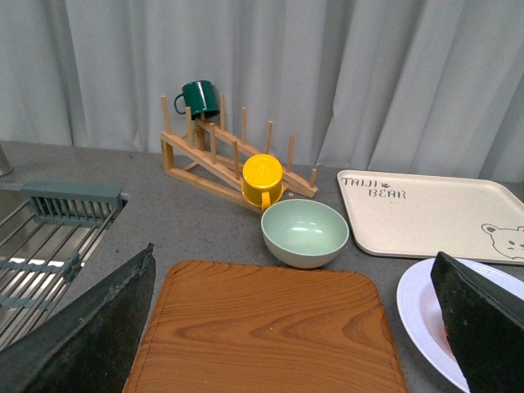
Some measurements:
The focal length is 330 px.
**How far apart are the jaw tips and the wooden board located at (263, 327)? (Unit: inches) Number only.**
13.3

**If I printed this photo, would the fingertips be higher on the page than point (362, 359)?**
yes

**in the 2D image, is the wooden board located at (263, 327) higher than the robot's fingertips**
no

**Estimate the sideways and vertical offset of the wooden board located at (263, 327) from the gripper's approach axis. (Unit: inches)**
left by 0.3 and down by 10.8

